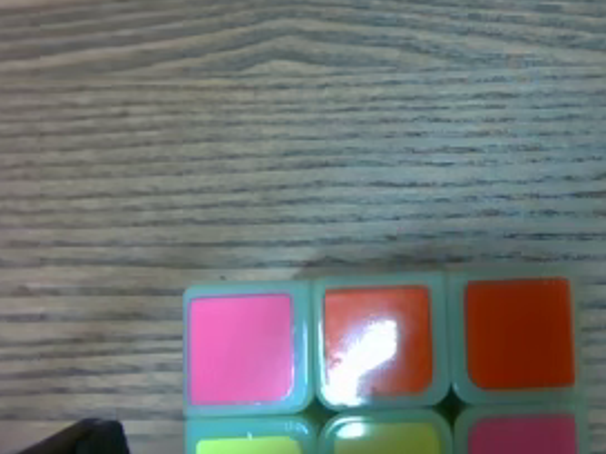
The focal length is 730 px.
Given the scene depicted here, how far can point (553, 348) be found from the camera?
0.10 m

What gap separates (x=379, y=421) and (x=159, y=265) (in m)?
0.08

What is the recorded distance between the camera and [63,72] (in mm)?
178

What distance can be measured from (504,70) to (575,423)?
0.09 m

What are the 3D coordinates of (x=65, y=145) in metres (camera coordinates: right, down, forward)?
(-0.051, -0.018, 0.176)

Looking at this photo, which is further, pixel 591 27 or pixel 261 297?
pixel 591 27

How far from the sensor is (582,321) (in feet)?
0.48

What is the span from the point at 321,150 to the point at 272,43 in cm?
2.7

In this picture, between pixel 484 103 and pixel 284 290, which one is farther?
pixel 484 103

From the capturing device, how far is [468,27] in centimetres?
15.8

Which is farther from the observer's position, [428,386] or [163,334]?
[163,334]

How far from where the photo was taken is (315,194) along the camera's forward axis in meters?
0.16

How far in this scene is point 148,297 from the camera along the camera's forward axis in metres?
0.17

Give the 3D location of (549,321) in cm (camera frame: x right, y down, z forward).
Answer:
(3.4, 1.3, 9.6)

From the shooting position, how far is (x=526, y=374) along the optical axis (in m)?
0.10

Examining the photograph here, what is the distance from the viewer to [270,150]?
16.6 centimetres

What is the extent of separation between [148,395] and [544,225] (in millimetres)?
93

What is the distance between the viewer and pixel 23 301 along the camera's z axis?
174mm

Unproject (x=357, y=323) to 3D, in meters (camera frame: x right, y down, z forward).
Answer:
(0.008, 0.013, 0.102)

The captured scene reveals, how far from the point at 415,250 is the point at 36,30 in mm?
101
